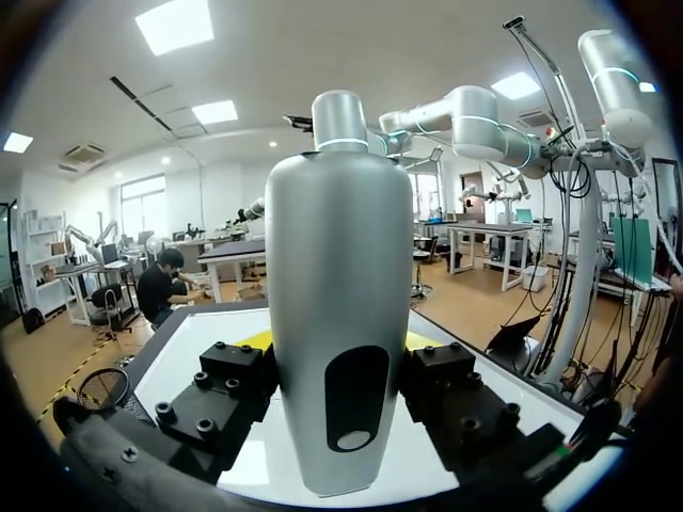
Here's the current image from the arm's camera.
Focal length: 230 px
What's nearer the camera in this picture, point x=393, y=266 or point x=518, y=213?
Answer:
Point x=393, y=266.
Pick the nearer of point x=289, y=297 and point x=237, y=297.
Answer:
Point x=289, y=297.
Does point x=445, y=249 lie beyond 6 m of the camera?
Answer:
No.
does point x=301, y=368 exceed 0.04 m in distance from the camera
Answer:
Yes.
Depth reading at point x=225, y=352? Give it in meters.
Answer:
0.075 m.
Q: distance between point x=289, y=297 and point x=518, y=213? Give it in meters.
Answer:
4.657 m.
In three-dimensional space, how far apart are point x=393, y=266 and point x=301, y=368? Give it in meters.
Answer:
0.049 m.
